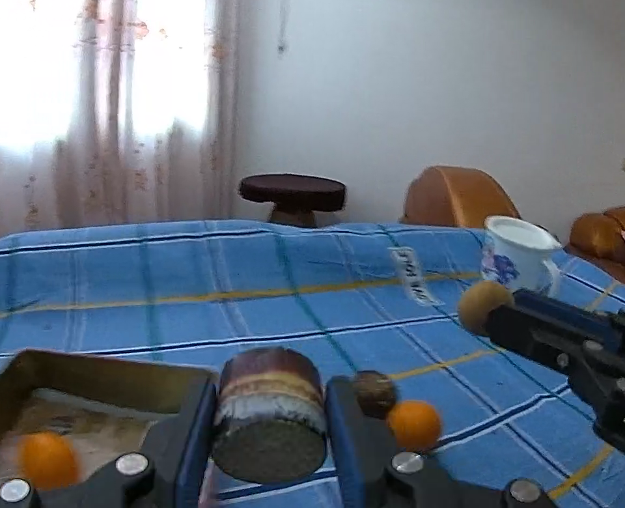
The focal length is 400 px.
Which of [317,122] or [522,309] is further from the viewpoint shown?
[317,122]

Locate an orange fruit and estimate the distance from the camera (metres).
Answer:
[49,459], 0.152 metres

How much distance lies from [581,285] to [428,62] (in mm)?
2255

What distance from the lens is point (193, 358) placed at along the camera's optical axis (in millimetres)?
308

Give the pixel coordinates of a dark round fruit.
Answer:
(374, 392)

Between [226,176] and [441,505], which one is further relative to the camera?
[226,176]

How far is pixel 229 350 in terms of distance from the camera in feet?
1.064

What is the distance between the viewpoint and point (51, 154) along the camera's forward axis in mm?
1091

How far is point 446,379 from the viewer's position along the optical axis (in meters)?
0.311

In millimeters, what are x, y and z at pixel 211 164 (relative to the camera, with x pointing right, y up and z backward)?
(-588, 540, -2278)

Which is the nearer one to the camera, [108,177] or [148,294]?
[148,294]

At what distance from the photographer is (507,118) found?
2295 millimetres

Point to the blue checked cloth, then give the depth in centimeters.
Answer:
[152,290], 38.9 centimeters

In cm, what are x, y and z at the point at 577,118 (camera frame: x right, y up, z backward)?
(184.4, 96.5, -219.3)

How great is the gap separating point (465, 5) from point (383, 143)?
1148 mm

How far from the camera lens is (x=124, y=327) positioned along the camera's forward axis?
335 mm

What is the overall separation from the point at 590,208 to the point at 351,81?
1893 millimetres

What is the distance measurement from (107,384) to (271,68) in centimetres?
258.6

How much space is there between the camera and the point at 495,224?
0.485 m

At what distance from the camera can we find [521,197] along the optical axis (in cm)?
242.5
